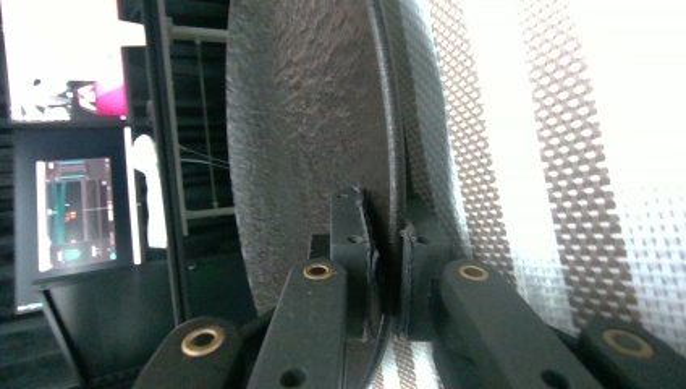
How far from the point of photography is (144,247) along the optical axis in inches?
47.86

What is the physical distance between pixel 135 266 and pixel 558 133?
126.0 cm

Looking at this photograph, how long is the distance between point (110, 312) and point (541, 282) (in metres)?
1.34

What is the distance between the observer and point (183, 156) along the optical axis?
146.1 cm

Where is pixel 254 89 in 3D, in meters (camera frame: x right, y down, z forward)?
(-0.052, -0.061, 0.205)

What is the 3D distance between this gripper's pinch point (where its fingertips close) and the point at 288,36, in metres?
0.10

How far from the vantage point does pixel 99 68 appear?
51.34 inches

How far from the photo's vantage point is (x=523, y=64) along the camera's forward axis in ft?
0.23

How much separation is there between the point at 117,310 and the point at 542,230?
133.5cm

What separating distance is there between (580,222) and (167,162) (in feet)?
3.23

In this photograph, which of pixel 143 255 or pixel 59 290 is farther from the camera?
pixel 143 255

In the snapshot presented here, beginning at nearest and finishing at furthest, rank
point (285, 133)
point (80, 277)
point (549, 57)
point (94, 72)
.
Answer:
1. point (549, 57)
2. point (285, 133)
3. point (80, 277)
4. point (94, 72)

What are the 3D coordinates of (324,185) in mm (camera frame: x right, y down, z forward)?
(-7, -4, 138)

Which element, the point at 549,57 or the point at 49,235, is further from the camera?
the point at 49,235

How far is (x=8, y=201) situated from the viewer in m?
1.42

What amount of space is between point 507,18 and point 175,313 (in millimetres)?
919

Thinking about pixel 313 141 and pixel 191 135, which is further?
pixel 191 135

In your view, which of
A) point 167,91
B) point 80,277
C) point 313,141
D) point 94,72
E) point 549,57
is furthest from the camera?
point 94,72

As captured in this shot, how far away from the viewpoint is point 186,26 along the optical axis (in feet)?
4.97

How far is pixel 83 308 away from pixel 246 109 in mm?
1195

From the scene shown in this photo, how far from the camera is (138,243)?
120.3 cm

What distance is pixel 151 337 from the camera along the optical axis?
3.860 ft

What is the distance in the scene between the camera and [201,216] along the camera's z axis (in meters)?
1.33

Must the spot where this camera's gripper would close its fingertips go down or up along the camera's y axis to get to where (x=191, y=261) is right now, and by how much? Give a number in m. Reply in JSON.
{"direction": "down", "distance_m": 0.207}

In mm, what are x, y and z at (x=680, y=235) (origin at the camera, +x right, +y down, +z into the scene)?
(50, 6, 52)

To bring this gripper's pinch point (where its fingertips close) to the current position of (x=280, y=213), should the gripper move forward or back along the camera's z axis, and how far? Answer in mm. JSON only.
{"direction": "forward", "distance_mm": 82}

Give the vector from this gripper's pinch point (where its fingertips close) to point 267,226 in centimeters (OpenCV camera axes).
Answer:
(-5.5, 1.1, 9.9)
